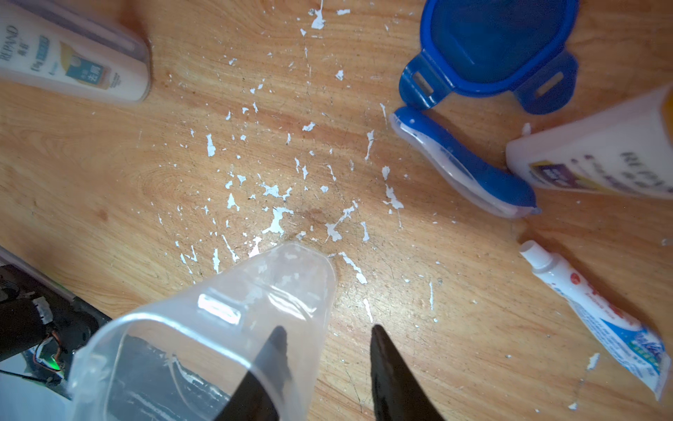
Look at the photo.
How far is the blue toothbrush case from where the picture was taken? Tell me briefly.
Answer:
6.1 inches.
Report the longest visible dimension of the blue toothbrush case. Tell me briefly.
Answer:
Somewhere around 4.2 inches.
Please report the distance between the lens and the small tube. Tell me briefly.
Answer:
5.4 inches or so.
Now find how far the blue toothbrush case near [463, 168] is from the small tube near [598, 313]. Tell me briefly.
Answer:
Around 4.3 inches, point to point.
